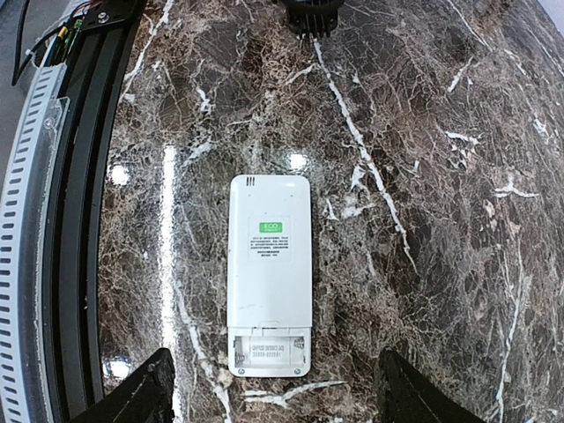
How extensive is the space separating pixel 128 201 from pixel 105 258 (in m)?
0.048

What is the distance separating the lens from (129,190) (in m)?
0.219

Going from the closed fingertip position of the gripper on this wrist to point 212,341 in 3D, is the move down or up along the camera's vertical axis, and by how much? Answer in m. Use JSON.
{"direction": "down", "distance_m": 0.037}

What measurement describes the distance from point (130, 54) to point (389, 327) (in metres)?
0.340

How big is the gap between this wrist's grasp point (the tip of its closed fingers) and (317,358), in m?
0.114

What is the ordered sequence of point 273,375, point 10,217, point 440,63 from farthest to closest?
point 440,63 → point 10,217 → point 273,375

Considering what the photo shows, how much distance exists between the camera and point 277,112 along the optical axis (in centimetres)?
23.8

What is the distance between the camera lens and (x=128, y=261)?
20.5 centimetres

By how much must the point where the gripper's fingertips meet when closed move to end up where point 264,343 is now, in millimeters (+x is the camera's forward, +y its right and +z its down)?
(86, -6, 31)

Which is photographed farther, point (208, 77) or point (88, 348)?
point (208, 77)

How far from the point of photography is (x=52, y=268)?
199 millimetres

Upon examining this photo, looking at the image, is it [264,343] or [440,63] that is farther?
[440,63]

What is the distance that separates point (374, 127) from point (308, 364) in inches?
7.50

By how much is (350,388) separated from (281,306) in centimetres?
8.3

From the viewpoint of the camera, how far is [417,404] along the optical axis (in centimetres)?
6.1

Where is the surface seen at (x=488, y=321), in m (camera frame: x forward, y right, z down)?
(0.198, 0.181, 0.091)

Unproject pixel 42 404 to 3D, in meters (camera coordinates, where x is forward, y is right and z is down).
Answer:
(0.166, -0.195, 0.163)

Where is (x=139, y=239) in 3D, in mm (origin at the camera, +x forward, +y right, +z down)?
(209, -100, 20)

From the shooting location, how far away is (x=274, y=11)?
0.894ft

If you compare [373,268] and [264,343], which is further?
[373,268]

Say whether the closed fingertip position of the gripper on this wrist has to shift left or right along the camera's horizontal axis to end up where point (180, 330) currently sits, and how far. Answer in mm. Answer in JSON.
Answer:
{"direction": "left", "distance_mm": 66}

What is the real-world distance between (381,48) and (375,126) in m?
0.099

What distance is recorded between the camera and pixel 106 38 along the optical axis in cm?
26.1

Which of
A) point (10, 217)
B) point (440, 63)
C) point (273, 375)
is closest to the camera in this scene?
point (273, 375)

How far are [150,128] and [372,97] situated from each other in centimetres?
19.4

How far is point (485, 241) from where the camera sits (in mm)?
215

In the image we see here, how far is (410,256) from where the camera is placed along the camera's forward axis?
0.211m
